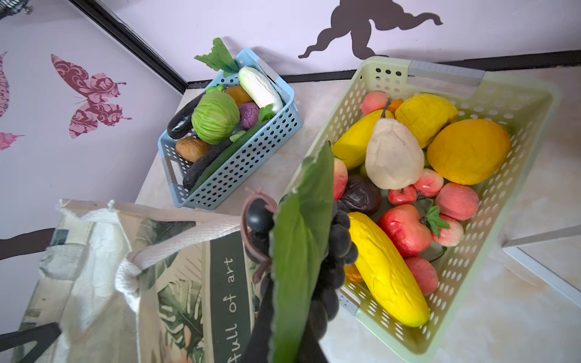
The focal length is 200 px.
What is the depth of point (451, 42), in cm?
33.5
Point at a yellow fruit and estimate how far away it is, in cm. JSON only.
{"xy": [469, 150], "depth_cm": 22.4}
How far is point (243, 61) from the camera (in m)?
0.461
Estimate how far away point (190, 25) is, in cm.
48.2
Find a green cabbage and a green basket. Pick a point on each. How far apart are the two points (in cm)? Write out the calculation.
Green cabbage: pixel (216, 114), depth ≈ 37.8 cm
Green basket: pixel (519, 102), depth ≈ 22.7 cm
Difference in the image plane ≈ 38.8 cm
Depth difference = 37.8 - 22.7 = 15.1 cm
Total distance = √(difference in the image plane² + depth difference²) = √(38.8² + 15.1²) = 41.6 cm
